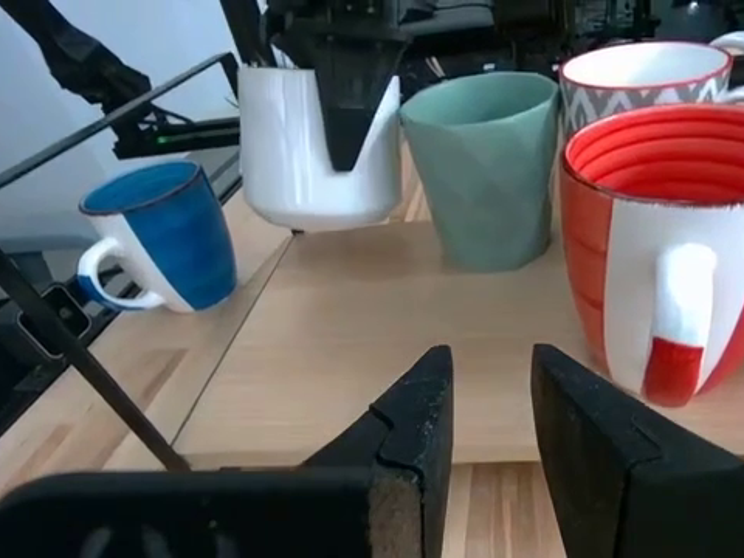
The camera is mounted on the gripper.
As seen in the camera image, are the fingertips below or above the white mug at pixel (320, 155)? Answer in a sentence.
In the camera image, the fingertips are below the white mug at pixel (320, 155).
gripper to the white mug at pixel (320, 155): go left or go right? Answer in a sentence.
Relative to my fingers, the white mug at pixel (320, 155) is on my left.
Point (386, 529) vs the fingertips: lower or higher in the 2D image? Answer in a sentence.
In the 2D image, point (386, 529) appears lower than the fingertips.
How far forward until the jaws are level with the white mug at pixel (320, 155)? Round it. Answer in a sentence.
Ignoring sideways offset, the white mug at pixel (320, 155) is ahead of the fingertips along the approach axis by 0.20 m.
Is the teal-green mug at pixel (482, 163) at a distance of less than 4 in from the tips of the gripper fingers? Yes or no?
No
